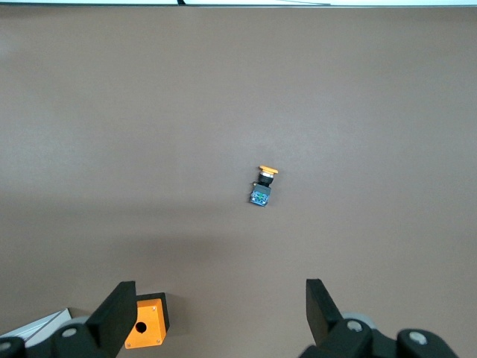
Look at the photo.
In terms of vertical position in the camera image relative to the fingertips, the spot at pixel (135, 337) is further down.
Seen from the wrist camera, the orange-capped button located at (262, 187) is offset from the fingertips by 6 cm right.
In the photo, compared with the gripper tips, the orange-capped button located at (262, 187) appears higher.
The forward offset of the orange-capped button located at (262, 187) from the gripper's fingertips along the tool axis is 41 cm.
